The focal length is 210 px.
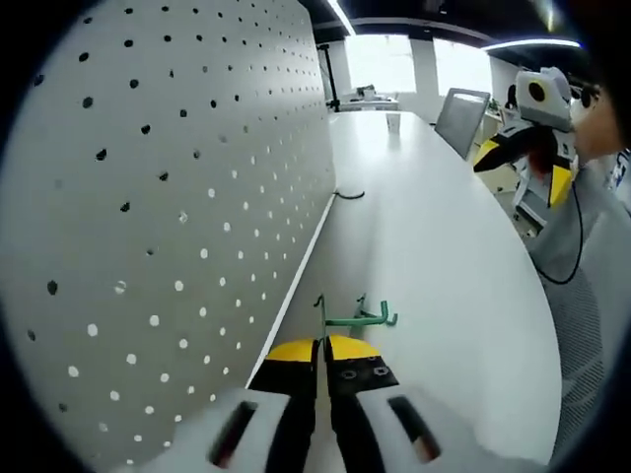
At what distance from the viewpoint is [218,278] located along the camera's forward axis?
124mm

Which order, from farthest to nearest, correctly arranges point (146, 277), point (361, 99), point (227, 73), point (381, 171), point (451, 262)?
1. point (361, 99)
2. point (381, 171)
3. point (451, 262)
4. point (227, 73)
5. point (146, 277)

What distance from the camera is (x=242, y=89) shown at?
0.12 metres

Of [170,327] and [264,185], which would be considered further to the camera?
[264,185]

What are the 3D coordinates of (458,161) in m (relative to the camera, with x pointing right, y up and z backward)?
(0.422, 0.239, -0.487)

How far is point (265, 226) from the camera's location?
176 mm

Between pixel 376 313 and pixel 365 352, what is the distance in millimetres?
131

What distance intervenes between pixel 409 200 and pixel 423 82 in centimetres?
570.7

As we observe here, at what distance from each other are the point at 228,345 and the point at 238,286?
0.05 meters

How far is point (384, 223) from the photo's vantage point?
0.31 m

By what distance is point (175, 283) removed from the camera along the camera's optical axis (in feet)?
0.29

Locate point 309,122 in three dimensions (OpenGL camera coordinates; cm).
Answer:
(-1.2, 15.7, -24.6)

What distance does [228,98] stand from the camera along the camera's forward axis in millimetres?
107

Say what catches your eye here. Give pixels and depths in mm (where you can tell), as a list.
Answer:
- green hook (357, 317)
- pegboard (177, 198): 89 mm

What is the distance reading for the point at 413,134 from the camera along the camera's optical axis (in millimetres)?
747

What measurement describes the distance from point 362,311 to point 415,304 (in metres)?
0.06

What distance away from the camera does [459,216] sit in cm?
29.7

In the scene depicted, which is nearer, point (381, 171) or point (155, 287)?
point (155, 287)
